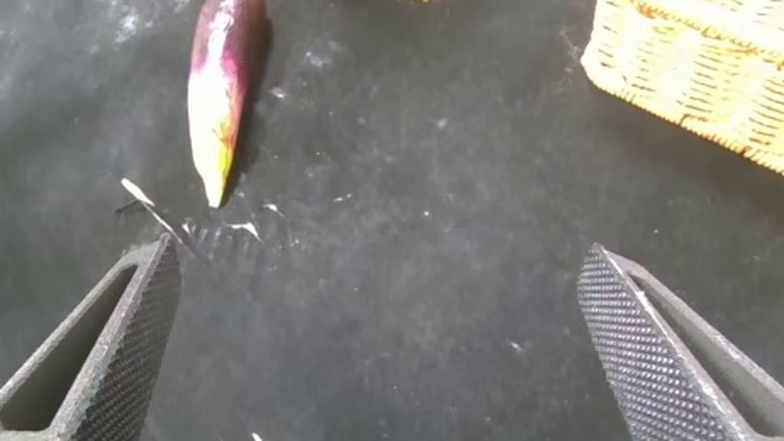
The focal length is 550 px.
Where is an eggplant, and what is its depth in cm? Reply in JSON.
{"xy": [219, 80], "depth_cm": 35.6}
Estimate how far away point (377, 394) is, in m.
0.277
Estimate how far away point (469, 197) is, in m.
0.304
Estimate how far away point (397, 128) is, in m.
0.337
